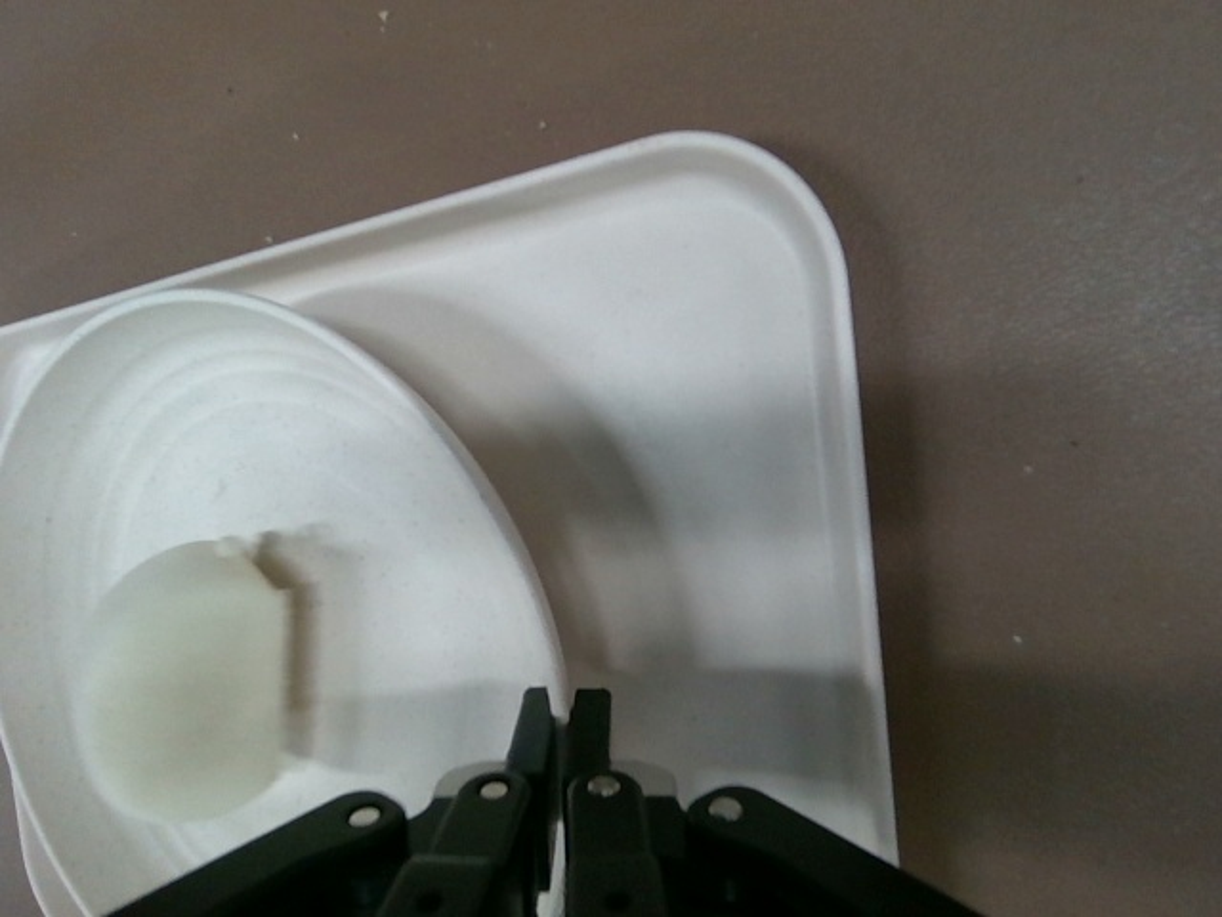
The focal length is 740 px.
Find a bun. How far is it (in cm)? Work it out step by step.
Pixel: (184, 679)
Edge pixels: (174, 823), (186, 546)
Apparent size = sqrt((186 - 174)^2 + (823 - 546)^2) = 277 px
Real size ≈ 7.1 cm
Depth = focal length * real size / apparent size = 740 * 7.1 / 277 = 19.0 cm
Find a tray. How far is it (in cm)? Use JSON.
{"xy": [747, 383], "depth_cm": 15.1}
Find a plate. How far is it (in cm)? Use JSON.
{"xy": [365, 478], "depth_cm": 18.4}
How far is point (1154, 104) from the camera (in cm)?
12.2
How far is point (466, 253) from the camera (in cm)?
17.6
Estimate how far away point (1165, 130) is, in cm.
12.2
